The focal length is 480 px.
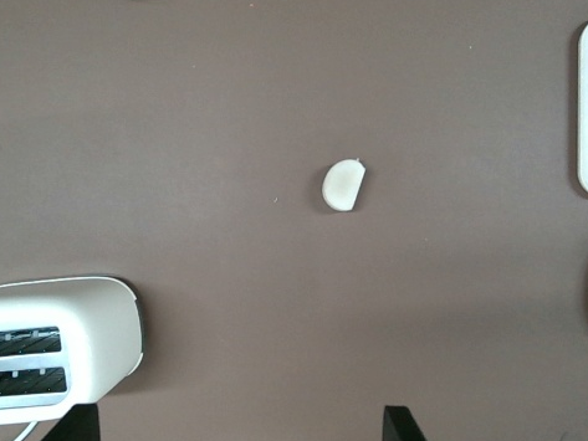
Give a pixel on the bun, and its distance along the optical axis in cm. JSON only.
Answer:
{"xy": [344, 185], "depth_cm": 60.2}

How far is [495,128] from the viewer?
2.023 ft

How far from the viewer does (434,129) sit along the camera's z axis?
0.617 meters

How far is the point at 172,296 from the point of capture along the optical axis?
617mm

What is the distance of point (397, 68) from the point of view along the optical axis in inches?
24.30

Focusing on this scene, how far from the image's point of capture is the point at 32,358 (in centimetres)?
47.6

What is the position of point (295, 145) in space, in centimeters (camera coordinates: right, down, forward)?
(0.1, -9.3, 61.7)

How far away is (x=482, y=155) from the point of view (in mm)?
617

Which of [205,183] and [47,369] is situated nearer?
[47,369]

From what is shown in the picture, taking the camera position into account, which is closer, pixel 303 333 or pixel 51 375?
pixel 51 375

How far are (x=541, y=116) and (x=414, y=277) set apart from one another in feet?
0.829

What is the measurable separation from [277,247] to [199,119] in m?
0.191

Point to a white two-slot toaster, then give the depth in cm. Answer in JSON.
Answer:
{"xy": [13, 347], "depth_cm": 49.8}

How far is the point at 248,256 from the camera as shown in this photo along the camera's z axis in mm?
617

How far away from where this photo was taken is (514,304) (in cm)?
61.7

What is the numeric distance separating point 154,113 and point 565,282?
1.846 ft

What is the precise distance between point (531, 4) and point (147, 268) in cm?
58.1

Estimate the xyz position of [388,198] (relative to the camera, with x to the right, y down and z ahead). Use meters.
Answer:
(0.118, -0.027, 0.617)
